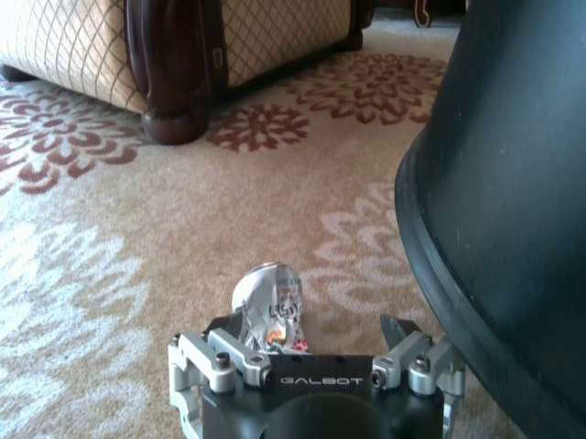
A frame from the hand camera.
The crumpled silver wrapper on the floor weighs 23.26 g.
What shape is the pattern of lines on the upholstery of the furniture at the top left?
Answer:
Diamond-shaped lattice
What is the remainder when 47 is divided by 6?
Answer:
The remainder is 5, because 6 times 7 is 42 and 47 minus 42 is 5.
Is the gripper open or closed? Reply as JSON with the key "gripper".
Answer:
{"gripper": "open"}
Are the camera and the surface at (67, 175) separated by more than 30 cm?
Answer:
Yes
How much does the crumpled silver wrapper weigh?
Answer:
The crumpled silver wrapper weighs 23.26 g.
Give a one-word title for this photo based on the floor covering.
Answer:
Carpet
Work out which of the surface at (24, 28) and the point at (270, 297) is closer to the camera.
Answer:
The point at (270, 297)
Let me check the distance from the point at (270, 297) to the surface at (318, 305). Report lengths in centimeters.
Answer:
6.6 cm
